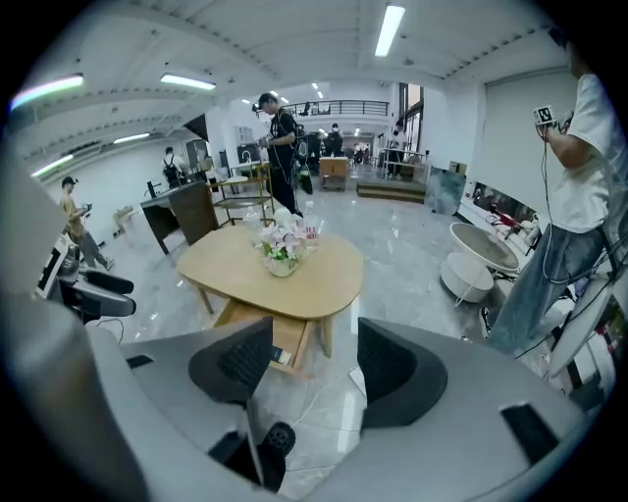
[request] Distance of the spot at pixel (x=343, y=216) from the lens?
[reply] ~208.5 cm
[request] Judging from the image, how far is the spot at pixel (x=337, y=352) from the spot at pixel (x=261, y=281)?
[reply] ~55.6 cm
[request] Not the pixel distance, the real one: how far is the spot at pixel (x=272, y=155) from the spot at pixel (x=342, y=299)?
[reply] ~158.1 cm
[request] Which object, the spot at pixel (x=300, y=141) or the spot at pixel (x=342, y=299), has more distance to the camera?
[reply] the spot at pixel (x=300, y=141)
[request] Give an estimate of the distance between the spot at pixel (x=208, y=307) and the spot at pixel (x=300, y=141).
[reply] ~170.3 cm
[request] Which is the far one, the spot at pixel (x=337, y=352) or the spot at pixel (x=261, y=281)?
[reply] the spot at pixel (x=337, y=352)
[request] Between the spot at pixel (x=208, y=307) and the spot at pixel (x=272, y=155), which is at greater depth?
[reply] the spot at pixel (x=272, y=155)
